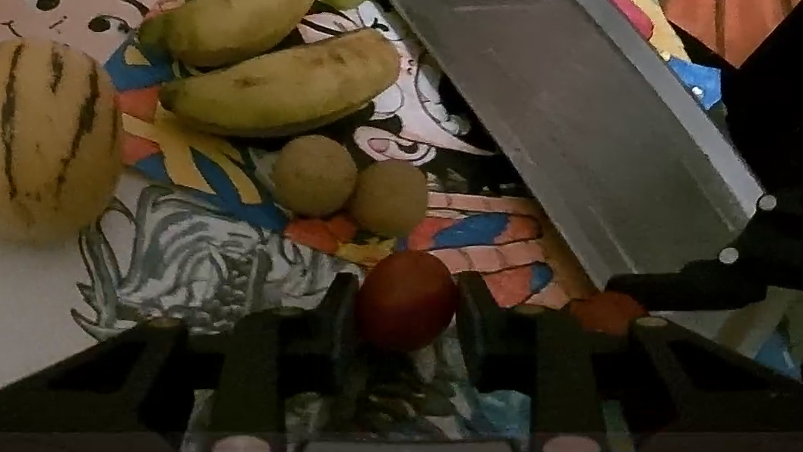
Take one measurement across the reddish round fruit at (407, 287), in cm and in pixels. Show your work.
Physical size ~ 2.7 cm
Edges: (407, 251), (407, 351)
Apparent size = 351 - 251 = 100 px
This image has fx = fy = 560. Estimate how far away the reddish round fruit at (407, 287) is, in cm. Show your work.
Distance = focal length * physical size / apparent size = 560 * 2.7 / 100 = 15.1 cm
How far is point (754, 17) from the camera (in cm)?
77.2
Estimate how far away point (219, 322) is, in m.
0.14
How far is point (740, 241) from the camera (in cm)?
17.4
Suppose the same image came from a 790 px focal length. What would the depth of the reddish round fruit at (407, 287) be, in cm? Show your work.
Distance = focal length * physical size / apparent size = 790 * 2.7 / 100 = 21.3 cm
